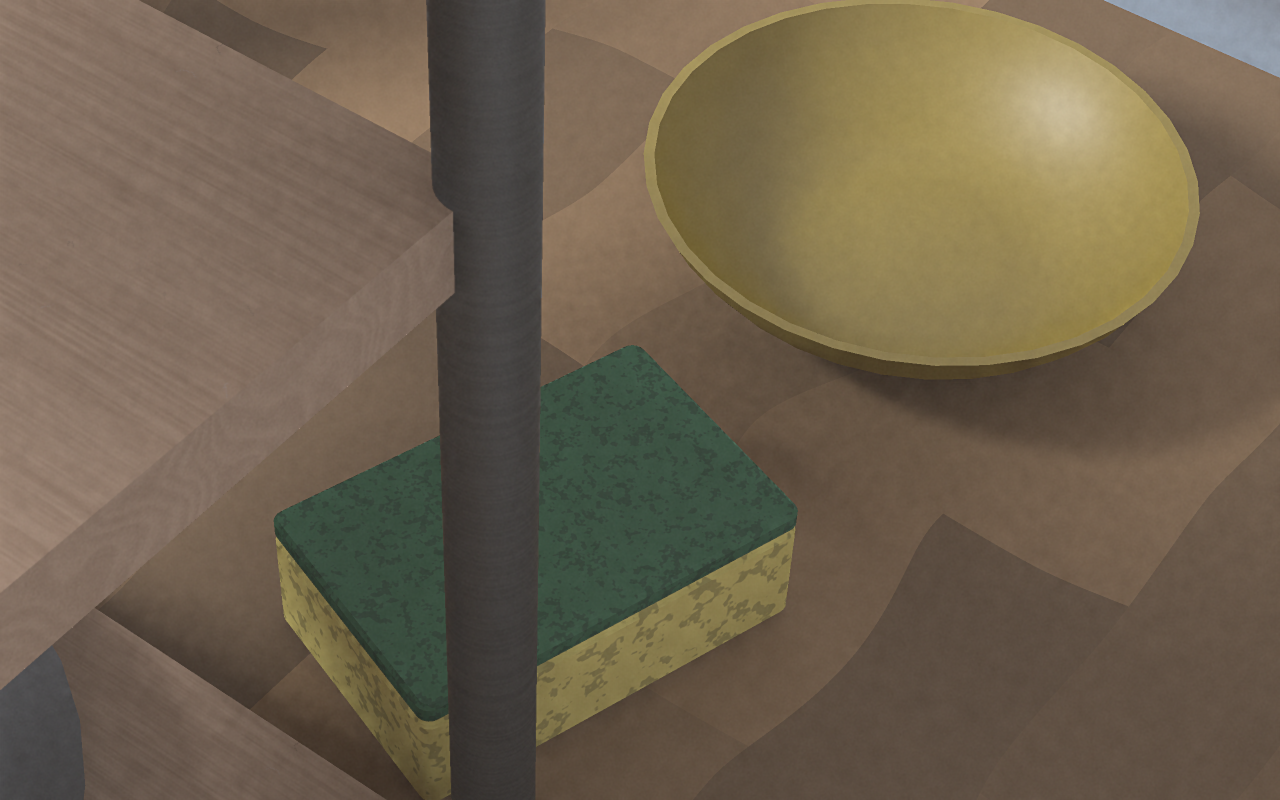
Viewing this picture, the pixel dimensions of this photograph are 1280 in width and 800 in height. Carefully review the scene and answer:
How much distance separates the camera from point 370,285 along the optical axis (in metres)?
0.371

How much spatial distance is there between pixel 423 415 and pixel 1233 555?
217mm

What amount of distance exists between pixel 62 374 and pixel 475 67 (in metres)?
0.076

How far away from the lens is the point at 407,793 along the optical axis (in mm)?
568

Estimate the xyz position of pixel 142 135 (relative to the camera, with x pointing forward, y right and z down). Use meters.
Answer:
(0.392, -0.081, -0.043)

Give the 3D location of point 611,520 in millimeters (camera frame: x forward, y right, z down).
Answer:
(578, -7, 29)

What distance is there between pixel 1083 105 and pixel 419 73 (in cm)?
20.4

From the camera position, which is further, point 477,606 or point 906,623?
point 906,623

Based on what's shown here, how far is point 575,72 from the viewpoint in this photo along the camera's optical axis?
75.5cm

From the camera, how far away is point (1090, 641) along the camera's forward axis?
60.7 cm

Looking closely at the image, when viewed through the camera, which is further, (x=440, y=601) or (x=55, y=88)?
(x=440, y=601)

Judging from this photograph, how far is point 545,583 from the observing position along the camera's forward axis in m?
0.564

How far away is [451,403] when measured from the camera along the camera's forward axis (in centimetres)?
41.6

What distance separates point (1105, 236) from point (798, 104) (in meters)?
0.101

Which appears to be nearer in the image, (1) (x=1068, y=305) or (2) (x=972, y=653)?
(2) (x=972, y=653)

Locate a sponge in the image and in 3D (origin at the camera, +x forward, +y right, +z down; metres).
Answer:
(612, 561), at (0.569, -0.006, 0.038)

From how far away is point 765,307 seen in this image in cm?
67.0

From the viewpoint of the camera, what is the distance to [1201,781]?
1.901ft
